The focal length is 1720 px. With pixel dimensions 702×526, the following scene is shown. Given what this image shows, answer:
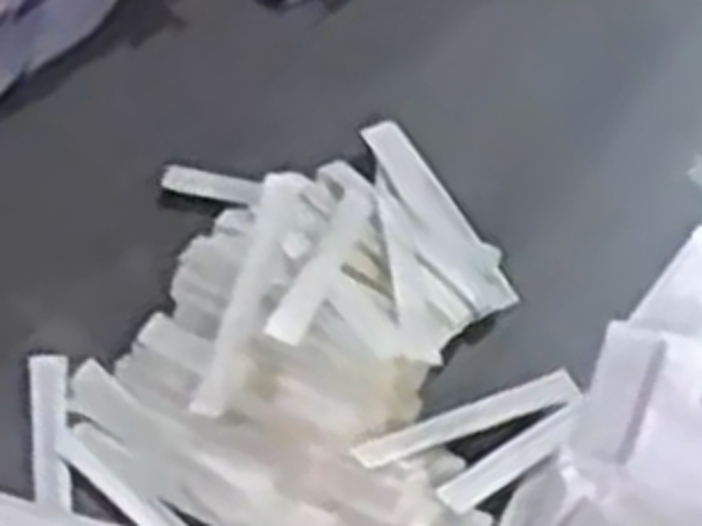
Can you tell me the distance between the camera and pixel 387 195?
26.01 inches

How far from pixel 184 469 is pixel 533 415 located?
0.409 ft

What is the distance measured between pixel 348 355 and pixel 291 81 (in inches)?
5.88

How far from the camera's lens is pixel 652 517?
53.8 centimetres

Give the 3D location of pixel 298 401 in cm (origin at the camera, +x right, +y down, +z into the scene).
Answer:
(-1.8, 4.8, 59.7)

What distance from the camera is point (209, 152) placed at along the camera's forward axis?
68.3cm

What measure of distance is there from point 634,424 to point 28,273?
25.4cm

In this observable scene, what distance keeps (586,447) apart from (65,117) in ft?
0.903

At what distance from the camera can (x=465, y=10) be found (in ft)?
2.344

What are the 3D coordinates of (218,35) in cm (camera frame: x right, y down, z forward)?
(-5.4, -9.3, 71.8)

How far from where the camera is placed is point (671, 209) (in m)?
0.620

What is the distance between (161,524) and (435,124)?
0.202 metres

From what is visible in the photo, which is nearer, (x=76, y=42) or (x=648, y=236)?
(x=648, y=236)

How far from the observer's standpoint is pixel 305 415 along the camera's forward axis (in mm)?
592

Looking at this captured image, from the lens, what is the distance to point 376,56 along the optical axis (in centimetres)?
70.4

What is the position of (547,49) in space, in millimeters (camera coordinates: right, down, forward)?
(79, -86, 701)

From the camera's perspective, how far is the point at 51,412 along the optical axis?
2.050ft

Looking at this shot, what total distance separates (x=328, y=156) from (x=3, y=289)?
0.442 ft

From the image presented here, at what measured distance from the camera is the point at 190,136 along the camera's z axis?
27.12 inches
